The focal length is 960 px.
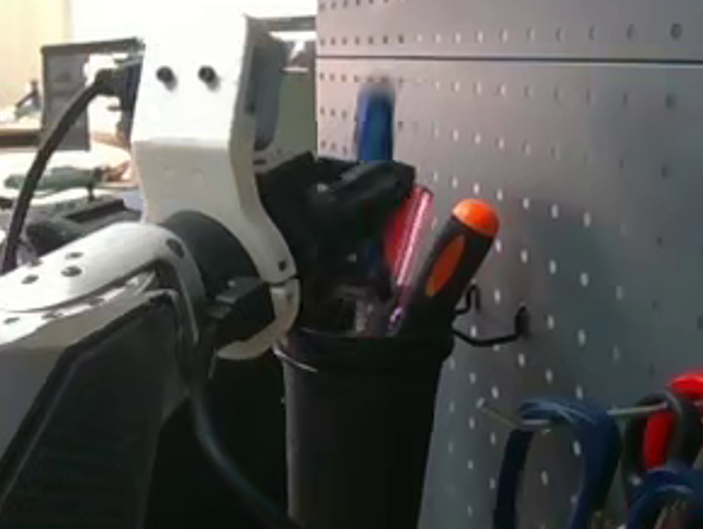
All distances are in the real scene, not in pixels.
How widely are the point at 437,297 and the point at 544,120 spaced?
0.306 ft

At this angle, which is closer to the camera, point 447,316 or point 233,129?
point 233,129

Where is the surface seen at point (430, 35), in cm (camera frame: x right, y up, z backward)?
(4.5, 13.0, -53.8)

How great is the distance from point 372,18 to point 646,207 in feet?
1.037

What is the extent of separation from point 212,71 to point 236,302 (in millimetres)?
78

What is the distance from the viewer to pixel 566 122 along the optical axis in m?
0.404

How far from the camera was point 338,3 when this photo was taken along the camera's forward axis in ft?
2.225

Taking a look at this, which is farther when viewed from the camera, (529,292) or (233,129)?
(529,292)

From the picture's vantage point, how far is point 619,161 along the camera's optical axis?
1.214 feet

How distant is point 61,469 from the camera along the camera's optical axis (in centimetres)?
7.7

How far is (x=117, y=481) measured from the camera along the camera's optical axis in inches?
3.47

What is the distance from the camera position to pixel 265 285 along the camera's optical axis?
0.339m

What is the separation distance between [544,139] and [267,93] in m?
0.147

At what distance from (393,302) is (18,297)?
174 millimetres

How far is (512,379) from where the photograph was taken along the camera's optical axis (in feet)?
1.635

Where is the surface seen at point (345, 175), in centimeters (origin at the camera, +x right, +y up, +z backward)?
(-0.2, 3.5, -38.4)

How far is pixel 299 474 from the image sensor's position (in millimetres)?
438

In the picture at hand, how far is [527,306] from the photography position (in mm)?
467

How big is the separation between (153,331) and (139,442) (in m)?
0.012

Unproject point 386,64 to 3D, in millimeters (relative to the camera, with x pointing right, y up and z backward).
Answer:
(23, 127, -606)
